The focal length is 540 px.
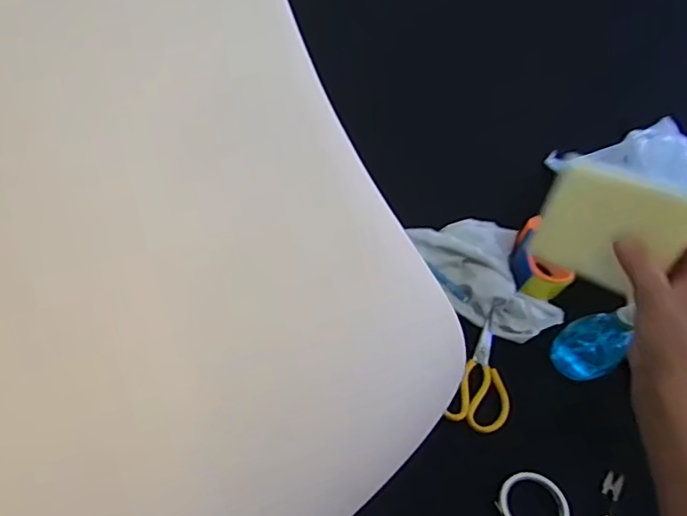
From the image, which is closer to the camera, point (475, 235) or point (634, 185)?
point (634, 185)

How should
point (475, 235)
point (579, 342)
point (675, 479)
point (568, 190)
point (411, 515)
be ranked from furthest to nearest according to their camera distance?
point (475, 235) > point (579, 342) > point (411, 515) > point (568, 190) > point (675, 479)

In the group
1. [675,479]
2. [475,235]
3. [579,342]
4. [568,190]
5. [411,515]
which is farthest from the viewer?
[475,235]

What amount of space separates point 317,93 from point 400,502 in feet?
2.064

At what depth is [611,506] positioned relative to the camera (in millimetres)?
795

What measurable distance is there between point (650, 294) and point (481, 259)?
1.670 ft

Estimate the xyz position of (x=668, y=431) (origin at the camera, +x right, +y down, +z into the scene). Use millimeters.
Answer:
(259, 145, 471)

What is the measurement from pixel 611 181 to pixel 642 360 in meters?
0.152

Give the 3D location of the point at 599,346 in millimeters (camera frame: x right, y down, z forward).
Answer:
(381, 142, 880)

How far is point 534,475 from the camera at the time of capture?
31.17 inches

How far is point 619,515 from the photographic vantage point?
0.791m

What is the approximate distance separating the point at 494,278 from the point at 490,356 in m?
0.139

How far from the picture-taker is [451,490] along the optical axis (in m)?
0.777

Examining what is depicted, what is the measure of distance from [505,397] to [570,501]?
163 millimetres

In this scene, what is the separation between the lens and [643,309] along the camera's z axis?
0.485 m

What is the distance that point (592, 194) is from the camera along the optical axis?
51.6 cm

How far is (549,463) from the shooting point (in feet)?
2.629

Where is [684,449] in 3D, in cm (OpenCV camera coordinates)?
(26.7, 15.6, 46.2)

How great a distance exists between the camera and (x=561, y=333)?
929 mm

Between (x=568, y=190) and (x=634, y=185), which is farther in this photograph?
(x=568, y=190)

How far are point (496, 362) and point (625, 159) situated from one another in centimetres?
46.2

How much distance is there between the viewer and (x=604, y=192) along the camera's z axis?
1.656 ft
